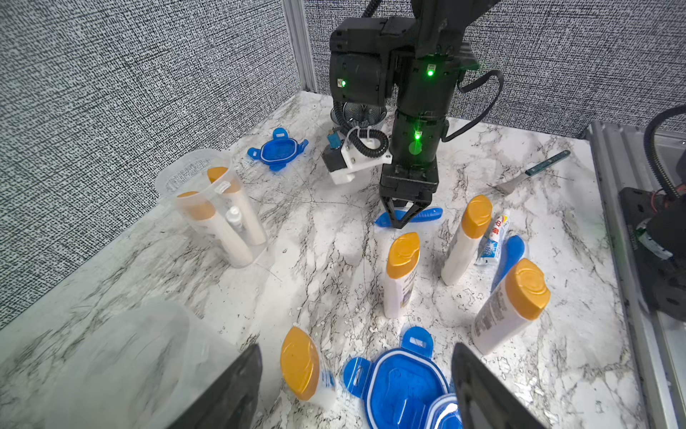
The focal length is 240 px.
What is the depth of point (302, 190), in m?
0.424
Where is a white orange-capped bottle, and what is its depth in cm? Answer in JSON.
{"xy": [515, 304], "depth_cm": 18.7}
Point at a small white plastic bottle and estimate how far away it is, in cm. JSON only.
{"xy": [475, 222], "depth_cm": 22.2}
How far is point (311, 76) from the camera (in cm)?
70.9
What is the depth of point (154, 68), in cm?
40.6
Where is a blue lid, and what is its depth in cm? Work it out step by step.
Pixel: (398, 385)
Edges: (364, 405), (437, 366)
Apparent size = sqrt((437 - 364)^2 + (405 - 366)^2) = 83 px
Physical size: about 8.0 cm
Distance = focal length * physical size / apparent size = 240 * 8.0 / 83 = 23.1 cm
